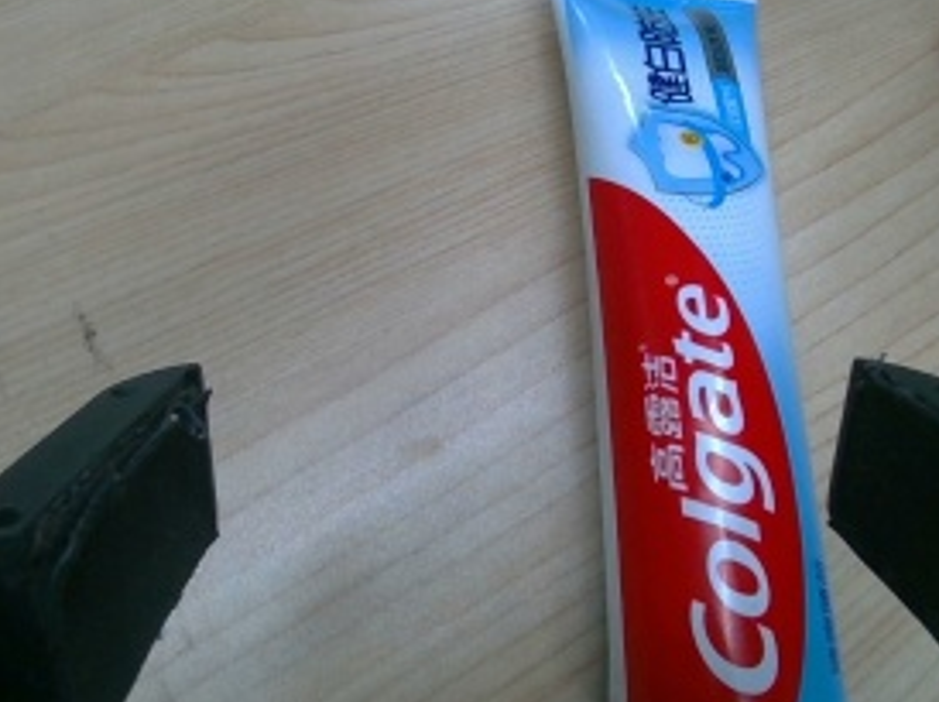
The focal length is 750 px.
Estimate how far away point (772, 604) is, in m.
0.12
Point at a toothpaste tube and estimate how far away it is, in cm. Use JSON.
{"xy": [724, 690], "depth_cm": 11.3}
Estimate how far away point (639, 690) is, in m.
0.12
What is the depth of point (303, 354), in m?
0.17
